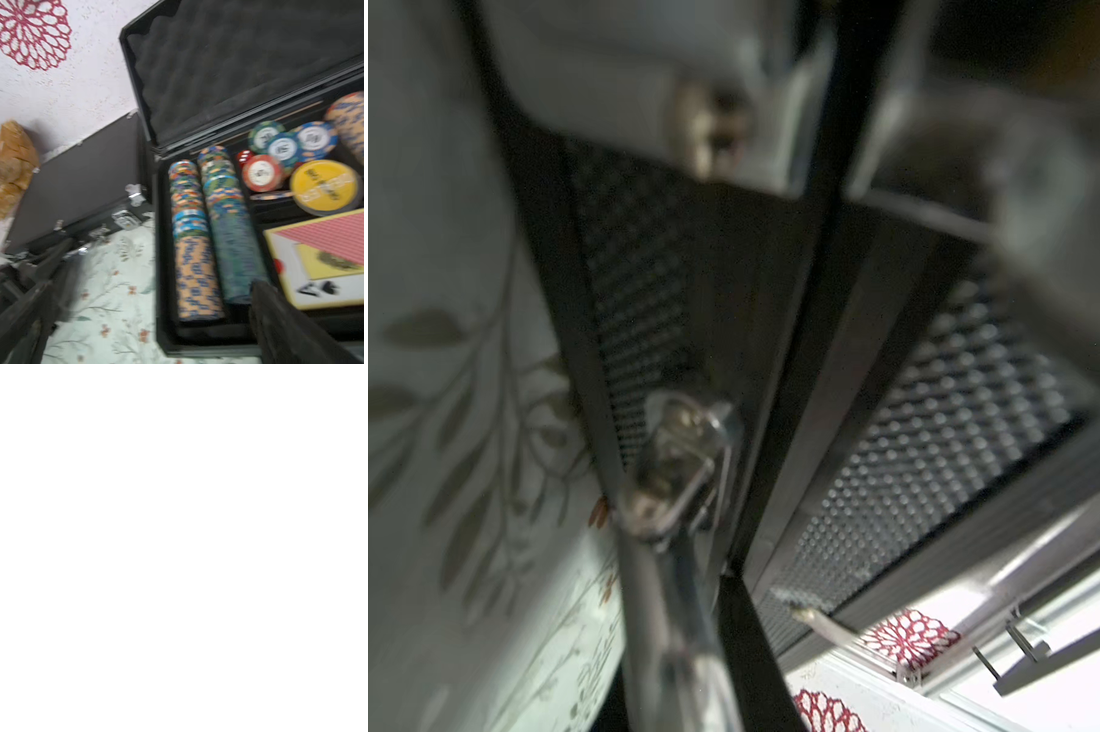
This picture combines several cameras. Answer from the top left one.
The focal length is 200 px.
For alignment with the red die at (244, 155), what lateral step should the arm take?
right: 11 centimeters
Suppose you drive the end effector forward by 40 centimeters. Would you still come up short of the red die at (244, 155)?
no
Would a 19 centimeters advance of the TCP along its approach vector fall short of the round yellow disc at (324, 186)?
no
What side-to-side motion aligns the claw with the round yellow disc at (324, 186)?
right: 16 centimeters
